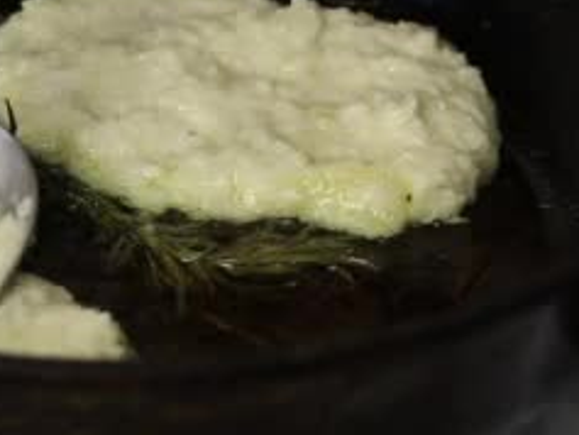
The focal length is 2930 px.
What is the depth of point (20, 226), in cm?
60.9
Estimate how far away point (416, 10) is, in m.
0.699
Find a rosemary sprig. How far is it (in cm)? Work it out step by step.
Location: (206, 243)
Opposite edges: (42, 211), (375, 272)
Size in pixels = √((375 − 42)² + (272 − 211)²) = 339 px
Physical size ≈ 7.2 cm
Distance from the camera = focal length × physical size / size in pixels = 2930 × 7.2 / 339 = 62.2 cm
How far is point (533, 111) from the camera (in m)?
0.671
